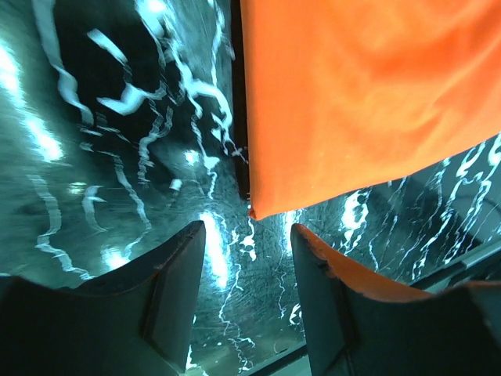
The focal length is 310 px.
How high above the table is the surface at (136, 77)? It's 0 mm up.
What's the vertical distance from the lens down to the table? The camera is at 130 mm.
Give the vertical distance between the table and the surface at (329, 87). It's 18 mm up.
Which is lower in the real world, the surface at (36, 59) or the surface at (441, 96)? It's the surface at (36, 59).
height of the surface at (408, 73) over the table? It's 24 mm up.
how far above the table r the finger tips The drop is 32 mm.
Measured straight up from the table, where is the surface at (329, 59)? Its height is 16 mm.
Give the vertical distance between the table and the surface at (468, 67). It's 28 mm up.
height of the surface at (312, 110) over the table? It's 18 mm up.
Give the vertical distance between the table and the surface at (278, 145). It's 17 mm up.
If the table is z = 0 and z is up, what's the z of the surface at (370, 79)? It's 21 mm up.
